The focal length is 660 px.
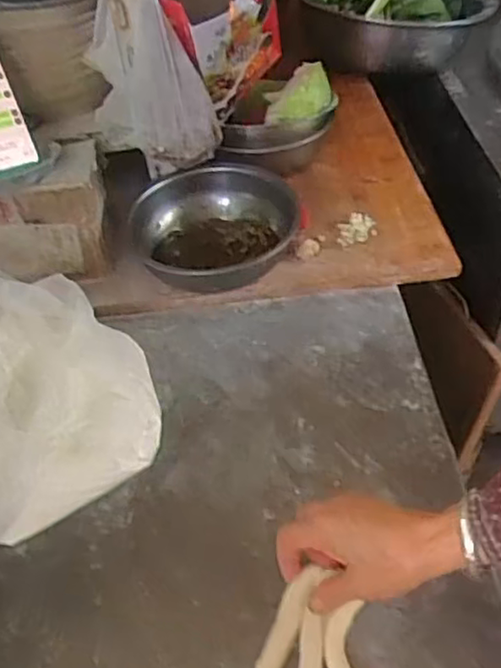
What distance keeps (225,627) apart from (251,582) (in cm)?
4.6

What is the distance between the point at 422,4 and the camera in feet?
4.244

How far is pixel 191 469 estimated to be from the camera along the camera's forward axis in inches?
26.38

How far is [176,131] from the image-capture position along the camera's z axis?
79.8 centimetres

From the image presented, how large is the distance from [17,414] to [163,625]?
0.261 meters

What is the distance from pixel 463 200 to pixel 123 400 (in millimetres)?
909

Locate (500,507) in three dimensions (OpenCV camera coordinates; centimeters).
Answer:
(16.5, 11.5, 43.4)

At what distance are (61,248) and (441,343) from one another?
2.103 ft

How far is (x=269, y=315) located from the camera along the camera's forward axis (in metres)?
0.836

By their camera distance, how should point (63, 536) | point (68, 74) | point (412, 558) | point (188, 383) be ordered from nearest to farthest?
point (412, 558)
point (63, 536)
point (188, 383)
point (68, 74)

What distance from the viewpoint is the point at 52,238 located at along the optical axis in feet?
2.724

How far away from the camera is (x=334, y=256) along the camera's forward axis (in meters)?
0.881

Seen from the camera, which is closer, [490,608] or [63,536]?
[490,608]

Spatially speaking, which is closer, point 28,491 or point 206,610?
point 206,610

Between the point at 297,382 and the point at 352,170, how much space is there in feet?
1.469

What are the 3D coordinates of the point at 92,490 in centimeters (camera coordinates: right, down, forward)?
(-15.6, 15.4, 63.9)

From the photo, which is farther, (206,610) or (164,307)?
(164,307)

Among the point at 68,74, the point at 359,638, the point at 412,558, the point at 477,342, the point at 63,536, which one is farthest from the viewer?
the point at 477,342

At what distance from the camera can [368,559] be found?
1.555 ft

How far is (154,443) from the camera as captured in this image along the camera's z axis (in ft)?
2.203

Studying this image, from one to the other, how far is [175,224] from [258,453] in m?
0.378

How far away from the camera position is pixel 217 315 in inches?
33.16

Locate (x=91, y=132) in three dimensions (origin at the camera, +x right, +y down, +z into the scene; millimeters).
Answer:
(-207, -262, 872)
